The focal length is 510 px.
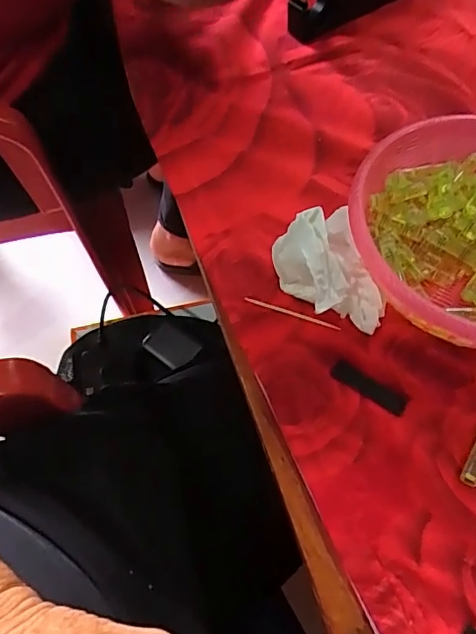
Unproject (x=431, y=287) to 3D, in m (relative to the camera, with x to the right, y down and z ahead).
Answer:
(0.126, -0.019, 0.327)

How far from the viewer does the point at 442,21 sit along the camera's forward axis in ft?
1.500

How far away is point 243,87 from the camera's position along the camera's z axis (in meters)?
0.424

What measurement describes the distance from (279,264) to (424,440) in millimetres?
134

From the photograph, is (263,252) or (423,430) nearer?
(423,430)

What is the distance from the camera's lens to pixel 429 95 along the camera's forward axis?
1.392ft

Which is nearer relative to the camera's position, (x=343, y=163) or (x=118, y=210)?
(x=343, y=163)

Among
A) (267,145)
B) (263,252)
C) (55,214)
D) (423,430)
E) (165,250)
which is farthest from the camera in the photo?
(165,250)

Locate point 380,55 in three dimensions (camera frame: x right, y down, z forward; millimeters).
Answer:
(129, -239, 452)

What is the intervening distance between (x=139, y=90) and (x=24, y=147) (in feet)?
0.402

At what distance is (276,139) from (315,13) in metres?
0.163

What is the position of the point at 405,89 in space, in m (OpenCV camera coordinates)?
(0.143, -0.194, 0.424)

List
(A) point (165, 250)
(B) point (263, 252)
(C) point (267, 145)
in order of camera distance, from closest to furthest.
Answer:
(B) point (263, 252) < (C) point (267, 145) < (A) point (165, 250)

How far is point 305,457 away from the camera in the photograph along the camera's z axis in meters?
0.286

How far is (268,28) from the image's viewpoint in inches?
18.65

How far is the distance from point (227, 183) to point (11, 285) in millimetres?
680

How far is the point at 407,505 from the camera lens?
0.897 feet

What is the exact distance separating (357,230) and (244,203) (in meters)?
0.097

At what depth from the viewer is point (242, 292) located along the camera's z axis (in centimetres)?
32.9

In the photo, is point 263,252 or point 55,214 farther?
point 55,214

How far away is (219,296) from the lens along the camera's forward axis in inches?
13.01

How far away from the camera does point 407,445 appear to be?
0.288m

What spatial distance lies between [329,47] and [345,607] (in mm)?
436
